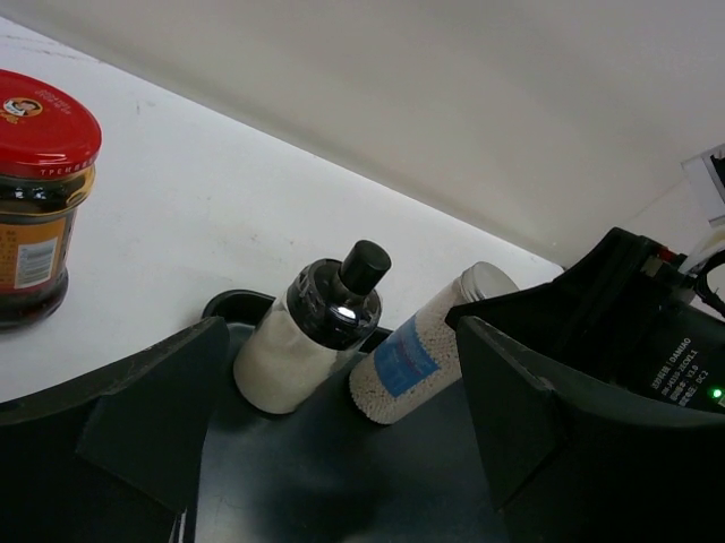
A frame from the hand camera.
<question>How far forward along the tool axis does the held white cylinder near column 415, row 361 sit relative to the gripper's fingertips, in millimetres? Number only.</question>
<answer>70</answer>
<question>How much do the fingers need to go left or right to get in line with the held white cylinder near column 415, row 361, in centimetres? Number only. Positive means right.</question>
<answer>+4.8</answer>
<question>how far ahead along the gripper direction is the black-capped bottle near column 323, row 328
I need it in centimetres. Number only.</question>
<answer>6.0</answer>
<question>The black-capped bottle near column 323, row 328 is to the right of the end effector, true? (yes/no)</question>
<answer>no</answer>
